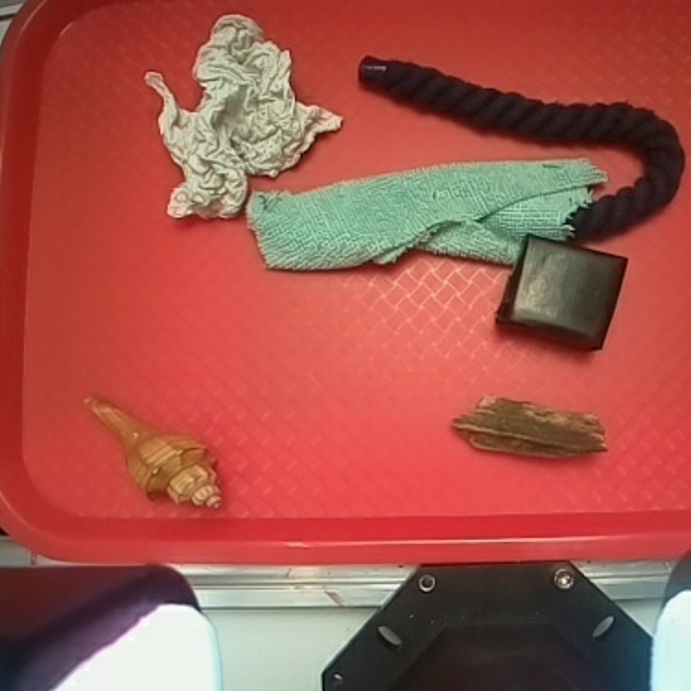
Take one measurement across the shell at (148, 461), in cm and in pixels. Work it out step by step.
Actual span: about 2.4 cm
Endpoints: (138, 486), (161, 434)
Span in the image = sqrt((161 - 138)^2 + (486 - 434)^2) = 57 px
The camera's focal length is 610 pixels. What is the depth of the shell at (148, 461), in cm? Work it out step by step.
Distance = focal length * actual span / span in the image = 610 * 2.4 / 57 = 25.7 cm
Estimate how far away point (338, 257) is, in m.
0.269
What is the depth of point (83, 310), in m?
0.281
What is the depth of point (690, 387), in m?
0.270
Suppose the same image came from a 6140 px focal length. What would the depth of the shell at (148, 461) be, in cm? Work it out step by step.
Distance = focal length * actual span / span in the image = 6140 * 2.4 / 57 = 258.5 cm
